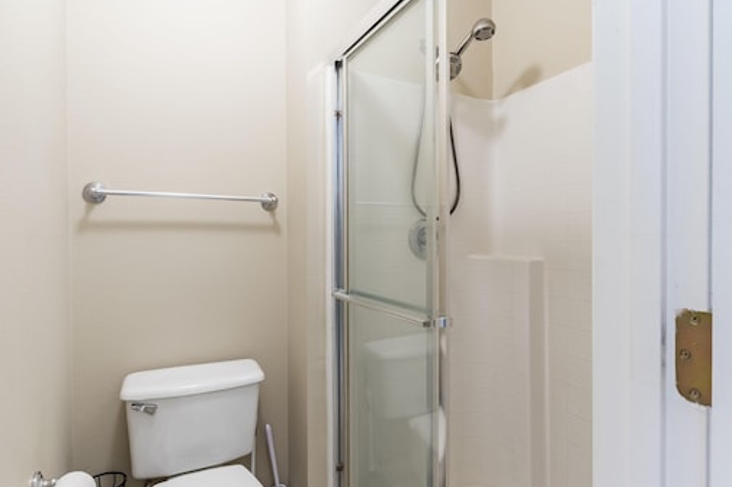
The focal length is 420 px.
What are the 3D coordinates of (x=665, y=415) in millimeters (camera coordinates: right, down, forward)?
(325, 186, 445)

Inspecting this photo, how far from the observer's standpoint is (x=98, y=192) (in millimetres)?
1526

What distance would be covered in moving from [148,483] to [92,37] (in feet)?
5.33

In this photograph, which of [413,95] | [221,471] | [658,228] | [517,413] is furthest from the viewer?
[517,413]

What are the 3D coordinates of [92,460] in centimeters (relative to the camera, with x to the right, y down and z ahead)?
(-96, 76, 153)

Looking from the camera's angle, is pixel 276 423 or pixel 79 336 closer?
pixel 79 336

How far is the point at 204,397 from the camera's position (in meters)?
1.48

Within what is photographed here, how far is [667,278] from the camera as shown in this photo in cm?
44

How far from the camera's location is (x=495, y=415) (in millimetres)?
1793

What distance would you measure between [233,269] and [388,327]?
0.77m

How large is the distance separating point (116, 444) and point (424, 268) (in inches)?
52.0

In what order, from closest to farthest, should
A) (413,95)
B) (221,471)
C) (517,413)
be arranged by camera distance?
(413,95) → (221,471) → (517,413)

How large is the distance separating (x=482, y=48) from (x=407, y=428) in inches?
63.3

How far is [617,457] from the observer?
0.48m

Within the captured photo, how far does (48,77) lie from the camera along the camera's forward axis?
120 centimetres

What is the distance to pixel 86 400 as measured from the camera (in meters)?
1.54

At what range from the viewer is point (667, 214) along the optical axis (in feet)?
1.45

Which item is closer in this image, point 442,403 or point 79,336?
point 442,403

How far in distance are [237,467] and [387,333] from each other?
27.4 inches

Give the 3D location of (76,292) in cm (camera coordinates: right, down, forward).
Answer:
(-102, 17, 154)

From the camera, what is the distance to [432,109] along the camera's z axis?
1.07m

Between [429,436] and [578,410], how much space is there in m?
0.70

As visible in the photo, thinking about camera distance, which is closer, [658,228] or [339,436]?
[658,228]
